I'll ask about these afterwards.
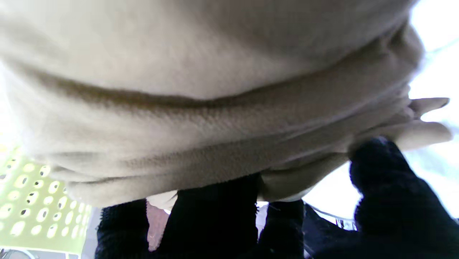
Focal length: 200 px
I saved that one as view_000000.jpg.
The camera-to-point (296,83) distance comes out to 67 mm.
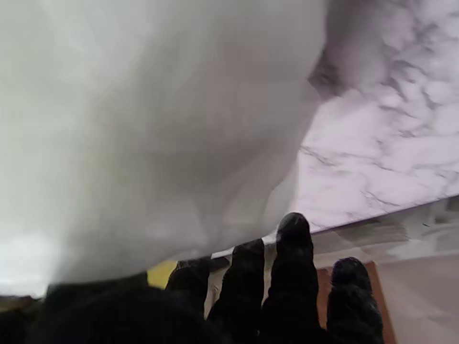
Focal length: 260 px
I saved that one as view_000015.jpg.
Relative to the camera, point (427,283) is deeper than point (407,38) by 224 mm.
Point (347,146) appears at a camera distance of 235 mm.
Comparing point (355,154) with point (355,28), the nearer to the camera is point (355,28).
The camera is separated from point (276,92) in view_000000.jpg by 68 mm.
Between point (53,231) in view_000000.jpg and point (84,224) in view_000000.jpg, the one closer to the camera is point (53,231) in view_000000.jpg.
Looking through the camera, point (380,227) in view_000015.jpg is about 415 mm away.
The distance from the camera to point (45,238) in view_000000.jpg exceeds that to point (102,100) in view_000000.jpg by 178 mm.
